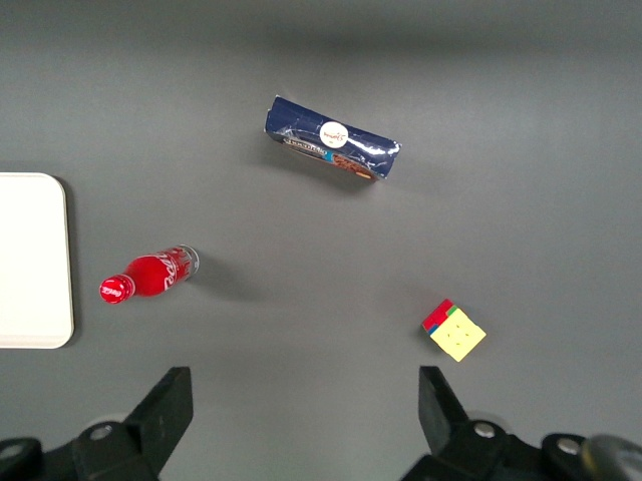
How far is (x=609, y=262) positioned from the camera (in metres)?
0.58

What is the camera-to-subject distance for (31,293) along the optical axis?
0.59 m

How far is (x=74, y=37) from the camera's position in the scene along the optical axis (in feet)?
1.81

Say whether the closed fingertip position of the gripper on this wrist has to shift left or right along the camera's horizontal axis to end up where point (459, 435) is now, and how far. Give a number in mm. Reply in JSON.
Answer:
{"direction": "right", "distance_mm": 43}

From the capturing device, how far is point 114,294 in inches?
15.81

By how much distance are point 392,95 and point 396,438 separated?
0.53m

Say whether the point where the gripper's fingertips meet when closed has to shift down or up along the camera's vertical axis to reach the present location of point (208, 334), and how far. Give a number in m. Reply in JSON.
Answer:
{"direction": "down", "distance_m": 0.091}

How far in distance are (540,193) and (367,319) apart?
1.042 feet

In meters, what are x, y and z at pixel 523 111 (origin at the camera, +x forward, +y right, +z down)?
(0.557, 0.286, -0.188)

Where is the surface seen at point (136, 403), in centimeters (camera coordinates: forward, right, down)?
(61.0, -30.1, 25.9)

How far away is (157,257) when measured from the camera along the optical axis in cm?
48.4

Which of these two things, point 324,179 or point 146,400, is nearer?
point 146,400

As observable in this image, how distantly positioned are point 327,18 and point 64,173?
44.9cm

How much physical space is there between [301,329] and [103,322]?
0.31 meters

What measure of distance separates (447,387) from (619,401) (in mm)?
677

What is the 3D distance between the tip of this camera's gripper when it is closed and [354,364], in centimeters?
46.9

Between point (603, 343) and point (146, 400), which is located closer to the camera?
point (146, 400)

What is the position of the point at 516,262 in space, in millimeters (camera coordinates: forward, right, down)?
(580, 287, 32)

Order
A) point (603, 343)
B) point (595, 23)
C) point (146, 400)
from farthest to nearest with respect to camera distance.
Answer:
point (603, 343) > point (595, 23) > point (146, 400)

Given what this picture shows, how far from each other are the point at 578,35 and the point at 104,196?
28.68 inches

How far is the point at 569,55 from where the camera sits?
1.799ft

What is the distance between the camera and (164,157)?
569mm

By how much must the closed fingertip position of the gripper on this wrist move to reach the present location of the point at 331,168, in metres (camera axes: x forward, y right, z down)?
(0.413, 0.018, -0.159)

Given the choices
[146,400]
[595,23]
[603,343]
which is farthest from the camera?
[603,343]

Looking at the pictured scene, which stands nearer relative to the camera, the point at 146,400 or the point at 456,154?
the point at 146,400

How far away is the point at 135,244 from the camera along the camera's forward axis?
0.58m

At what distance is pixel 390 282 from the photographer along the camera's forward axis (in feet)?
1.92
